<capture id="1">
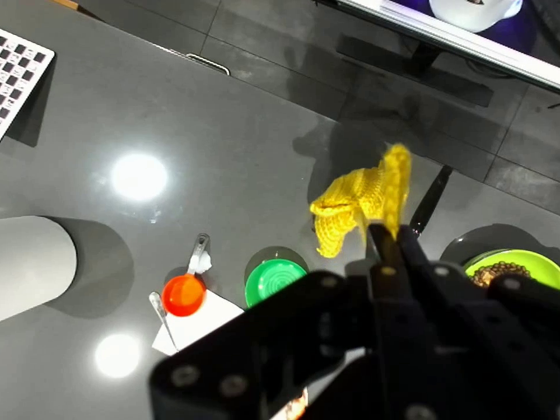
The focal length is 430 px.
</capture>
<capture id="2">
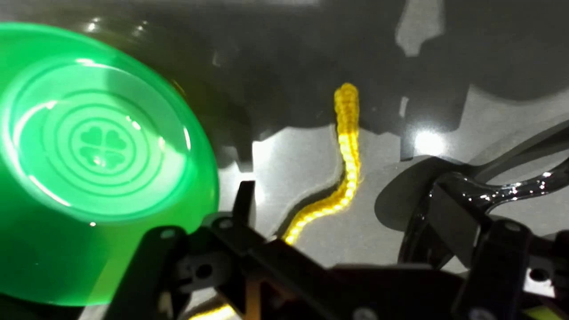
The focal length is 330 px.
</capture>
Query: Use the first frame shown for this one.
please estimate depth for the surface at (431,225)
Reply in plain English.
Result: Close to 0.735 m.
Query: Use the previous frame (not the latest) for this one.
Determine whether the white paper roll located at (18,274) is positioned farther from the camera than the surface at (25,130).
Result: no
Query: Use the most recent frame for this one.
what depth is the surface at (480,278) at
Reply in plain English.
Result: 0.082 m.
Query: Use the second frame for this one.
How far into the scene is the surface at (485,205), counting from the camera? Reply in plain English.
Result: 0.190 m or so.
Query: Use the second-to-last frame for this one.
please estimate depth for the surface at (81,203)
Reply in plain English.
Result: Roughly 0.838 m.
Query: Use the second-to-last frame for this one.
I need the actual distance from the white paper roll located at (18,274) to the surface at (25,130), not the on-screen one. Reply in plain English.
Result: Just about 0.300 m.
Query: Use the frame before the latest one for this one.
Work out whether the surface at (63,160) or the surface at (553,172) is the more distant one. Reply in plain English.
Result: The surface at (553,172) sits farther back.
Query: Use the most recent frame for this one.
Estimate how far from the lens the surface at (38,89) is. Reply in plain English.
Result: The camera is 0.141 m from the surface at (38,89).
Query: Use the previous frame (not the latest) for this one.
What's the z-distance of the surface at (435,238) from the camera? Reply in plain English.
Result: Approximately 0.736 m.
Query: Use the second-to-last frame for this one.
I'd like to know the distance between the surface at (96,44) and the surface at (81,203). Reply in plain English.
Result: 0.293 m
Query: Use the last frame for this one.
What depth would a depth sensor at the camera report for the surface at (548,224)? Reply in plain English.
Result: Looks like 0.231 m.
